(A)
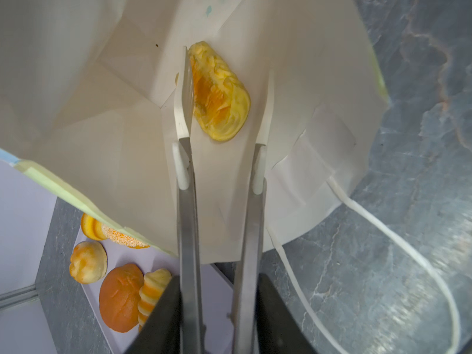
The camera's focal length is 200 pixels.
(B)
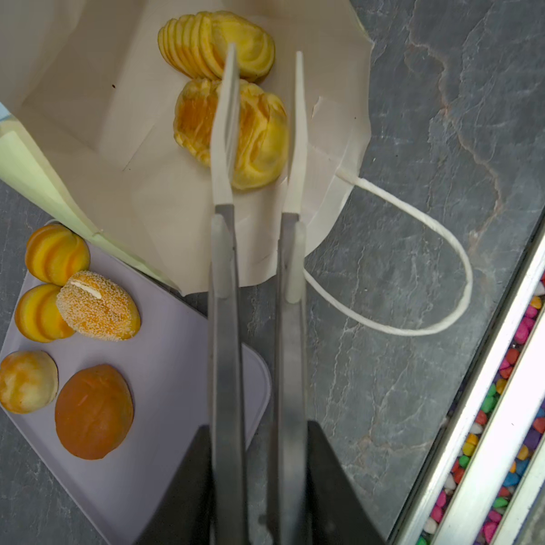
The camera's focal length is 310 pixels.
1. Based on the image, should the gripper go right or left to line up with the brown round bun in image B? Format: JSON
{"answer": "left"}
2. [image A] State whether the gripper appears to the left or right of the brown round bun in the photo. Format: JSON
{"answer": "right"}
